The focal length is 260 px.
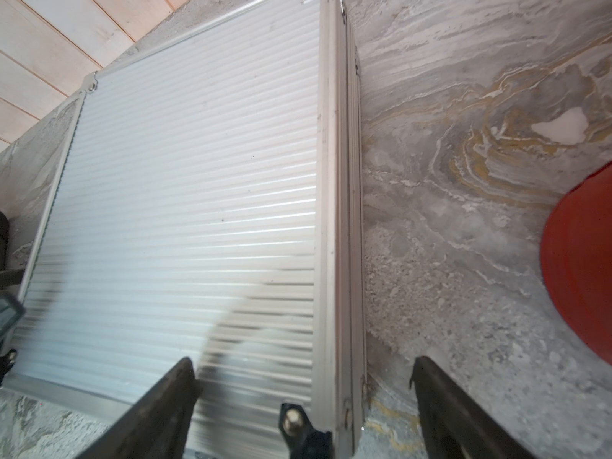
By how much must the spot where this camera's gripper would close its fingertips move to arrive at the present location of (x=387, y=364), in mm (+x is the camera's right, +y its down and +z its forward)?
(42, 16, 38)

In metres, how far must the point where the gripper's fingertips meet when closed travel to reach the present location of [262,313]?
0.027

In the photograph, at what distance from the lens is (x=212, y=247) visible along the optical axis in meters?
0.114

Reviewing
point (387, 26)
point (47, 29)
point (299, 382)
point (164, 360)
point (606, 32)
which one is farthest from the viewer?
point (47, 29)

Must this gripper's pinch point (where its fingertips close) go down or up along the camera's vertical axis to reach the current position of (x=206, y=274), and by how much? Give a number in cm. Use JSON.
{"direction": "up", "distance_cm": 3.1}

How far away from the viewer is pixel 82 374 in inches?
4.88

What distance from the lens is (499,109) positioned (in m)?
0.146

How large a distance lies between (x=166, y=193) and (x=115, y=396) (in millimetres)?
89

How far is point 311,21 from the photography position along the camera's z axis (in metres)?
0.126

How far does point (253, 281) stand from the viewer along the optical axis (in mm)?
103

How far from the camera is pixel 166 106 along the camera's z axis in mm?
155

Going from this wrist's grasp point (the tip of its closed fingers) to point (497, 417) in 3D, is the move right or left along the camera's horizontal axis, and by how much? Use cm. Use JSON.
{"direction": "right", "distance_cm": 8.4}

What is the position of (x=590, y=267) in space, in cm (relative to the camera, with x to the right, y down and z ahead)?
(9.9, 1.2, 8.9)

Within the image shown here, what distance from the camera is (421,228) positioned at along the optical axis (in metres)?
0.146

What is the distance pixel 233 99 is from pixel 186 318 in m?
0.102

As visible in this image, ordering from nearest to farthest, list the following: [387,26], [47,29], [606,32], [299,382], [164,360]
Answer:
[299,382], [164,360], [606,32], [387,26], [47,29]

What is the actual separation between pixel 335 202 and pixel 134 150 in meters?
0.135

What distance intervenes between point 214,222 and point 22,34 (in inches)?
17.73

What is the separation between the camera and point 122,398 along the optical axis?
0.111 meters

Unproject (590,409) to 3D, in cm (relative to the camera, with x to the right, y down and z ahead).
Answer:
(11.5, 6.8, 10.5)

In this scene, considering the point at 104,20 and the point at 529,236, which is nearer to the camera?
the point at 529,236

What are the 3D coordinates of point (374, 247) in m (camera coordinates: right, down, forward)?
(0.040, 0.010, 0.152)

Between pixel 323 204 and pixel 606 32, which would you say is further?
pixel 606 32

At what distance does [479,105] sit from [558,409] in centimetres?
14.5

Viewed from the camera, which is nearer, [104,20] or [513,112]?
[513,112]

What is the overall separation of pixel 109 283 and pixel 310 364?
11.4cm

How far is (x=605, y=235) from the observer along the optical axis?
3.17 inches
